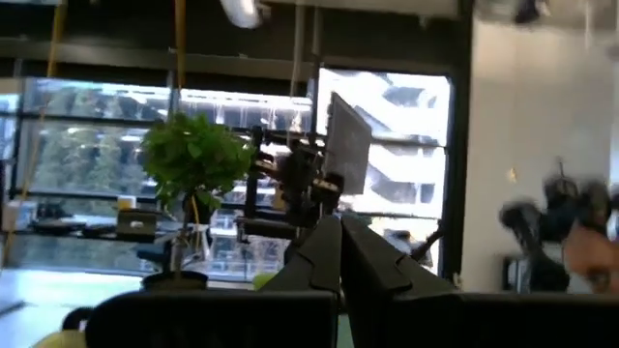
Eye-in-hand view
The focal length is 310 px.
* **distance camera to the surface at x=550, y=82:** 3.09 metres
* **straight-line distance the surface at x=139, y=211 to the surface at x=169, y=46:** 2.09 metres
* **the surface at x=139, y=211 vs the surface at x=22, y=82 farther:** the surface at x=22, y=82
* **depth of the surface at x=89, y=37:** 3.23 metres
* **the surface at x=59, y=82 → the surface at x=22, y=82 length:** 0.38 metres
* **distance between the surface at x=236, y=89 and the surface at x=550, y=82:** 3.18 metres
